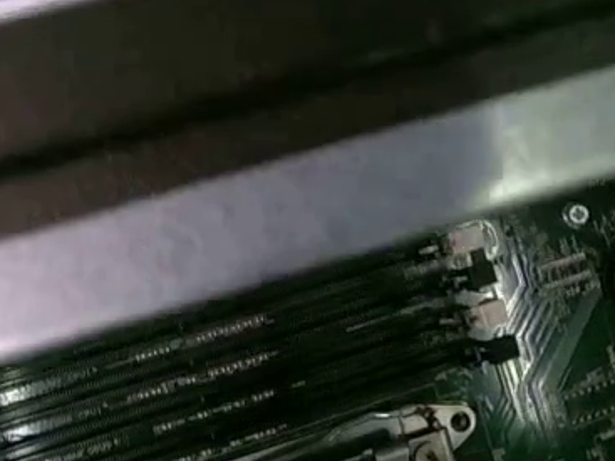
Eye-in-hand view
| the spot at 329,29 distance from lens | 38 mm |
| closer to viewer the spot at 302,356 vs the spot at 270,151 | the spot at 270,151 |
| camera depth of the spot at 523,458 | 189 mm |
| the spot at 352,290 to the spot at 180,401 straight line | 56 mm |
